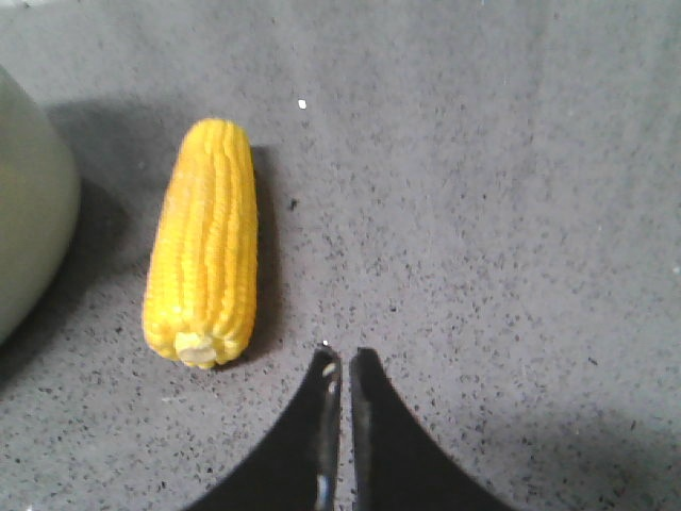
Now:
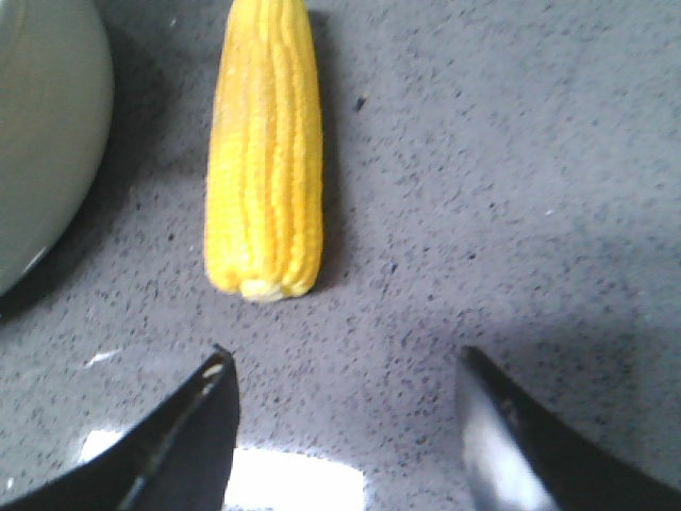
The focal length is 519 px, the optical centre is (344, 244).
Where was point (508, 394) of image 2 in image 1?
on the gripper
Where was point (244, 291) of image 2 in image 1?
[177, 347]
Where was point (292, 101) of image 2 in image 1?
[227, 191]
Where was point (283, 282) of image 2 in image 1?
[214, 332]
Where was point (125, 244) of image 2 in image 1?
[74, 341]
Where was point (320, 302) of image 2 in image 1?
[256, 368]
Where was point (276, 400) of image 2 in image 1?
[209, 470]
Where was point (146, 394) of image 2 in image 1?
[75, 484]
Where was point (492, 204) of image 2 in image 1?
[407, 265]
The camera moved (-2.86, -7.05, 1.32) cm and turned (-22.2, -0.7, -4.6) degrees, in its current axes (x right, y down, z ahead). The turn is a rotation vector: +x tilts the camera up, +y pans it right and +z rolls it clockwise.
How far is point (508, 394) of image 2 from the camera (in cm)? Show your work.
Same point in image 1: it moves with the camera, so can't triangulate
Estimated depth ~ 9.1 cm
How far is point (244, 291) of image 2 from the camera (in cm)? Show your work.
Same point in image 1: (177, 347)
Lens distortion: small
Corrected for the turn = (177, 347) rotated by (22.2, 0.7, 4.6) degrees = (184, 130)
Shift in y = 130 - 291 = -161 px
Pixels from centre = 130 - 244 = -114 px
Depth = (focal length * move down - pixels from centre * move ahead) / shift = (519 * (-7.05) - (-114) * 1.32) / (-161) = (-3658.95 - (-150.48)) / (-161) = -3508.47 / (-161) = 21.8 cm
